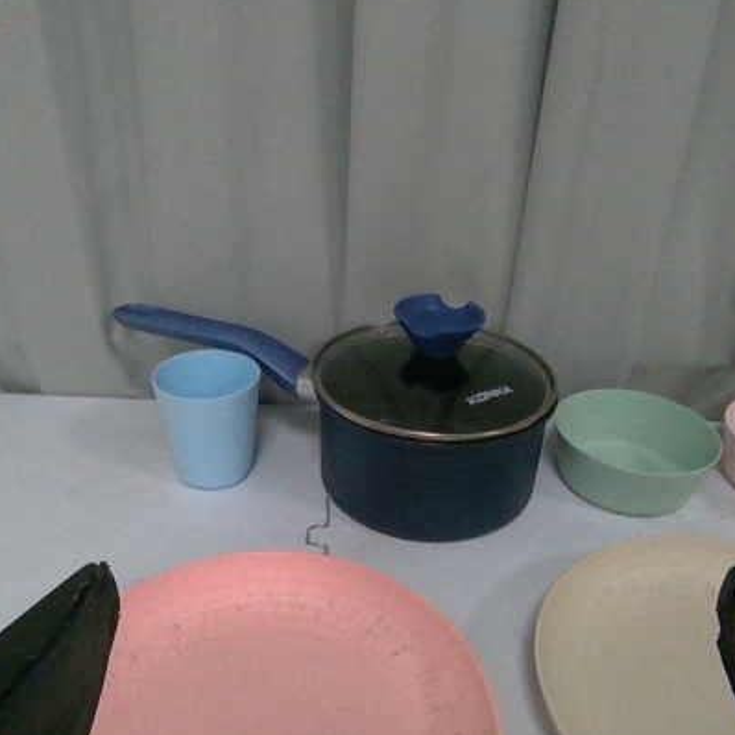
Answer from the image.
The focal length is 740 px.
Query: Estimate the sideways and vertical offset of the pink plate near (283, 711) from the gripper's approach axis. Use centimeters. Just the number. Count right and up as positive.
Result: [-4, -25]
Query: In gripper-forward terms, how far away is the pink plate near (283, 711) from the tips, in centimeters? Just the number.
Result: 18
